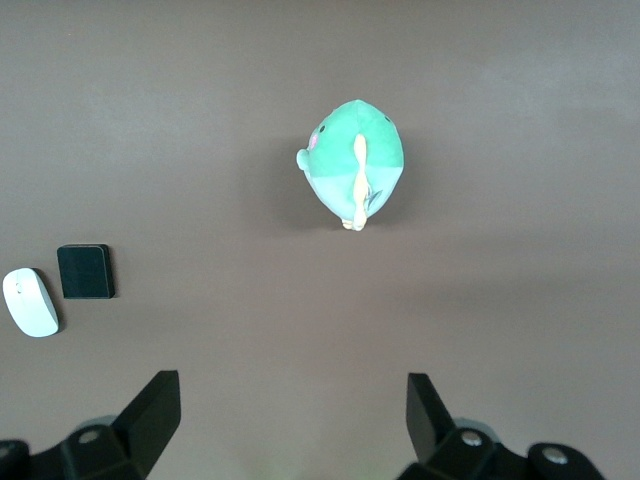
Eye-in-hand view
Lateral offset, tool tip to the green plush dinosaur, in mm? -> 43 right
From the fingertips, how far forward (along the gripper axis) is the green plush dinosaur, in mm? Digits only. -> 237
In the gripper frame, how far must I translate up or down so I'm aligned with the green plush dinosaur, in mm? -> 112 up
